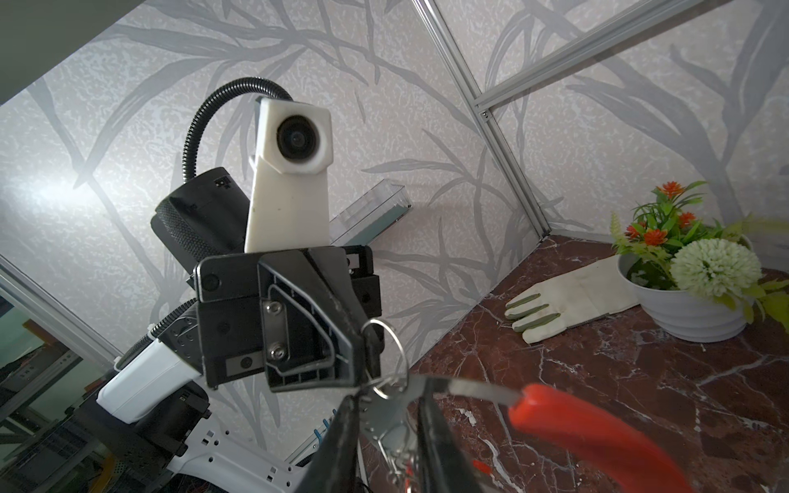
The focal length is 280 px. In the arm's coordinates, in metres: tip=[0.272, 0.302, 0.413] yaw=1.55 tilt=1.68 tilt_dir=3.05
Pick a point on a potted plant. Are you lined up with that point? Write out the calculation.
Potted plant: pixel (688, 264)
Where the gripper would land, going straight down: (381, 407)
Error right in the picture ≈ 0.262 m
Error up in the picture ≈ 0.216 m
Picture right, in the arm's axes = (cos(yaw), sin(yaw)) = (cos(1.55), sin(1.55)) = (0.021, 1.000)
Picture up, in the arm's axes = (-sin(yaw), cos(yaw)) = (-1.000, 0.021)
Move = error right × picture right + error up × picture up = 0.262 × (0.021, 1.000) + 0.216 × (-1.000, 0.021) = (-0.210, 0.267) m
New position = tip + move = (0.272, 0.302) + (-0.210, 0.267) = (0.062, 0.569) m
Distance to move = √((-0.210)² + 0.267²) = 0.340 m
Lined up (within 0.02 m)? 0.340 ≥ 0.02, so no
